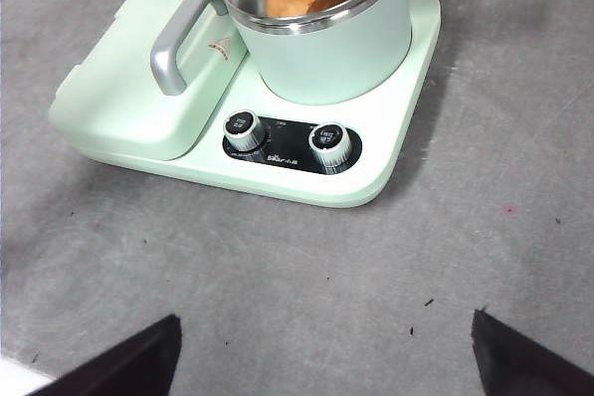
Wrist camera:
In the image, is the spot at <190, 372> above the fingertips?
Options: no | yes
no
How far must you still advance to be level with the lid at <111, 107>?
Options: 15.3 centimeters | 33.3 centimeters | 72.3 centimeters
33.3 centimeters
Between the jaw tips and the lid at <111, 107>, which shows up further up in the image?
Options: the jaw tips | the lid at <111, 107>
the lid at <111, 107>
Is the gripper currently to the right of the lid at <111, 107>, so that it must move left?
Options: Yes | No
Yes
